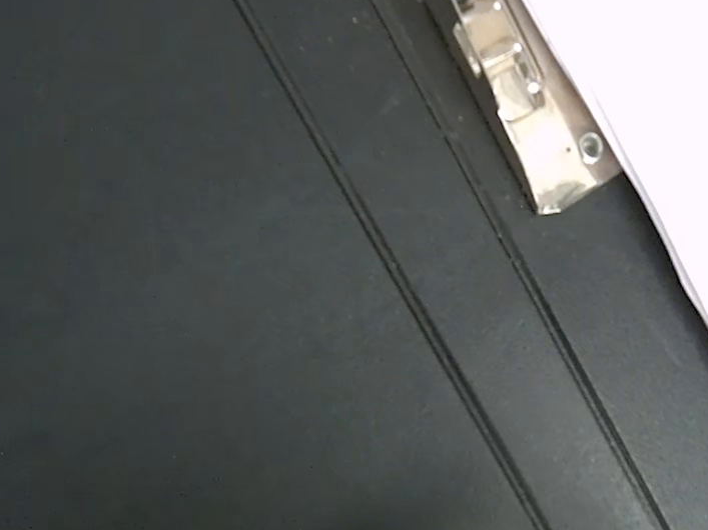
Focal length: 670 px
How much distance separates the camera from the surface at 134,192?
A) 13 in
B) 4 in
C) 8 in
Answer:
B
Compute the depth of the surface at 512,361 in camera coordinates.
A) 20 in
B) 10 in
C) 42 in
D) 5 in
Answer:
D
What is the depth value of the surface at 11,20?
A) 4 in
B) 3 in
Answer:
A
